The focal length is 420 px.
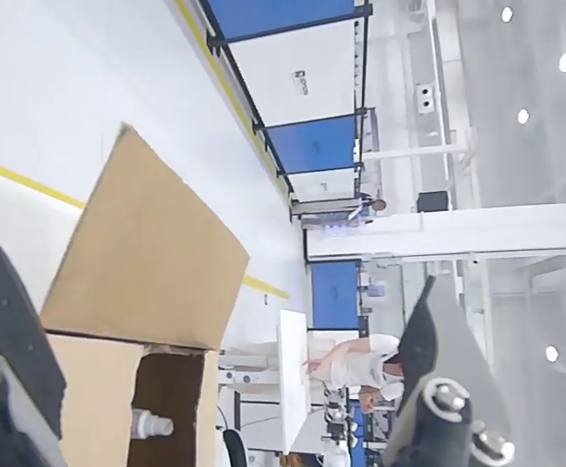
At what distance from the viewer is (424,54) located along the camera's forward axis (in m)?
6.19

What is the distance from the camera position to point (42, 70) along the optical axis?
4.211 ft

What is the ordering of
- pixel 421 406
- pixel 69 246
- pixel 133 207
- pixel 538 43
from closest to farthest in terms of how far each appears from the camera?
pixel 421 406 → pixel 69 246 → pixel 133 207 → pixel 538 43

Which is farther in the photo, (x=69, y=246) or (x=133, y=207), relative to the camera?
(x=133, y=207)

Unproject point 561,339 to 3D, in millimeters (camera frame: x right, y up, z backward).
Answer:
(3391, -1311, -5440)

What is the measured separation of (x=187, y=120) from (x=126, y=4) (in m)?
0.79

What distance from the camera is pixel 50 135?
4.285 feet

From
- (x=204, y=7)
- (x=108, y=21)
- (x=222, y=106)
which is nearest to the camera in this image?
(x=108, y=21)

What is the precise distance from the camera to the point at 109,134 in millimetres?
1670

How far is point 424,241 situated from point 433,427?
6.03m

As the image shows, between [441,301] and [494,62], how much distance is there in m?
6.96

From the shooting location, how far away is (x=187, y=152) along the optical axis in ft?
8.33

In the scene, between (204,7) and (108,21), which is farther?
(204,7)

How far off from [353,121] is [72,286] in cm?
421.9

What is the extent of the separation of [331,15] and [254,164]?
67.08 inches

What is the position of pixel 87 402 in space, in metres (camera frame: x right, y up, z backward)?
(-0.117, -0.102, -0.230)

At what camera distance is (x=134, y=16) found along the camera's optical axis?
193.8 centimetres

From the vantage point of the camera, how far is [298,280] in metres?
6.12

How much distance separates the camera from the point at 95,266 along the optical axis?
8.75 inches

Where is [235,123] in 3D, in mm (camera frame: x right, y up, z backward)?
(-408, 953, -3645)

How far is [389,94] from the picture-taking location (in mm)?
6255

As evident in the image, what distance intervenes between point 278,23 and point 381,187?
3875 mm

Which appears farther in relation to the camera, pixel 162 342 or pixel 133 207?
pixel 162 342
